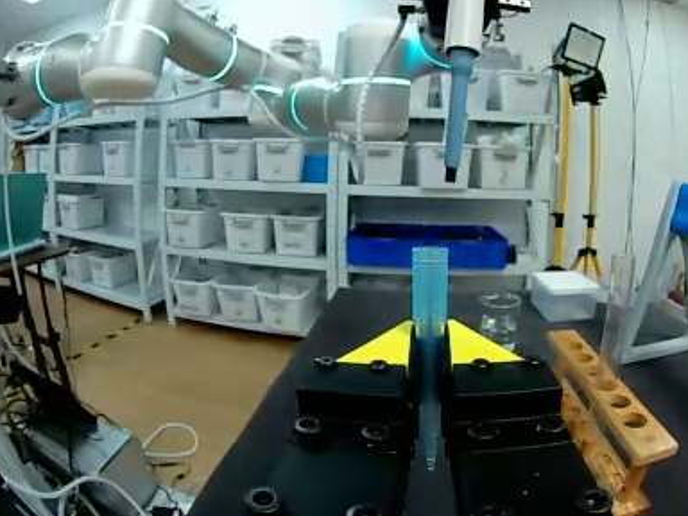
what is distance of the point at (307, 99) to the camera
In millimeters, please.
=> 621 millimeters
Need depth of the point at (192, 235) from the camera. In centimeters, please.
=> 225.3 centimeters
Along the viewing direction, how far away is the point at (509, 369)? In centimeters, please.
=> 8.8 centimeters
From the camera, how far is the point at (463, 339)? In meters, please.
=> 0.107 meters
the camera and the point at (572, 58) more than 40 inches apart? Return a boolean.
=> true
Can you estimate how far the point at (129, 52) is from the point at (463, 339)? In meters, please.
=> 0.560 meters
